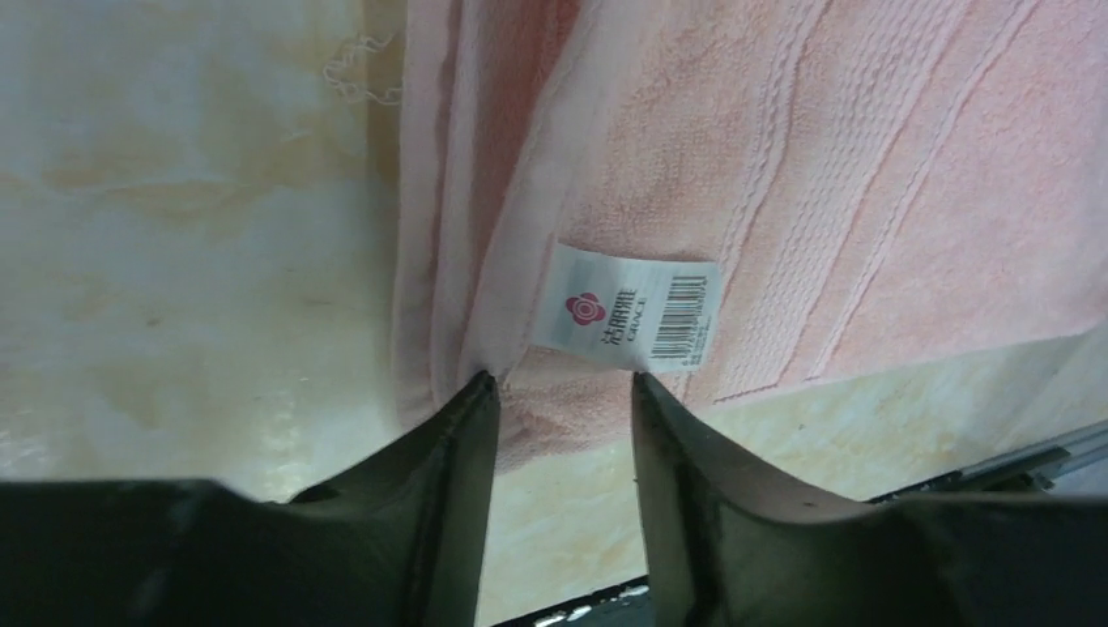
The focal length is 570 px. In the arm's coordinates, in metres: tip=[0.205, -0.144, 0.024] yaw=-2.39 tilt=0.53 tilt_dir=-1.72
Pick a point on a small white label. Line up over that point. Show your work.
Small white label: pixel (629, 310)
Going straight down, the gripper lands at: (552, 371)
Gap right in the image ≈ 0.021 m
Gap up in the image ≈ 0.016 m
Image right, in the arm's axes = (cos(yaw), sin(yaw)) = (cos(-2.39), sin(-2.39)) = (-0.731, -0.683)
Image up, in the arm's axes = (-sin(yaw), cos(yaw)) = (0.683, -0.731)
Move = gap right · image right + gap up · image up = 0.021 · (-0.731, -0.683) + 0.016 · (0.683, -0.731) = (-0.004, -0.026) m
Goal = tip + move = (0.205, -0.144) + (-0.004, -0.026) = (0.201, -0.170) m
Distance to move = √((-0.004)² + (-0.026)²) = 0.026 m
Lined up to begin with (within 0.02 m)? 0.026 ≥ 0.02, so no
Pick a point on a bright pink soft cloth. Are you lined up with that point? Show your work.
Bright pink soft cloth: pixel (844, 146)
Going straight down, the gripper lands at: (552, 371)
Gap right in the image ≈ 0.091 m
Gap up in the image ≈ 0.052 m
Image right, in the arm's axes = (cos(yaw), sin(yaw)) = (cos(-2.39), sin(-2.39)) = (-0.731, -0.683)
Image up, in the arm's axes = (-sin(yaw), cos(yaw)) = (0.683, -0.731)
Move = gap right · image right + gap up · image up = 0.091 · (-0.731, -0.683) + 0.052 · (0.683, -0.731) = (-0.031, -0.100) m
Goal = tip + move = (0.205, -0.144) + (-0.031, -0.100) = (0.174, -0.244) m
Distance to move = √((-0.031)² + (-0.100)²) = 0.105 m
Lined up (within 0.02 m)? 0.105 ≥ 0.02, so no
